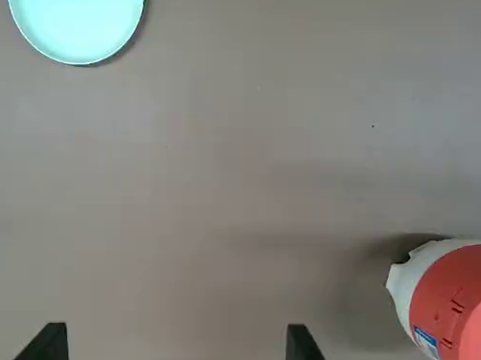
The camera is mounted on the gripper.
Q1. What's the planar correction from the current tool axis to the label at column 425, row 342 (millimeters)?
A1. It's 286 mm right and 153 mm down.

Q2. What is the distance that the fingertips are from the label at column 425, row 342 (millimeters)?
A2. It's 436 mm.

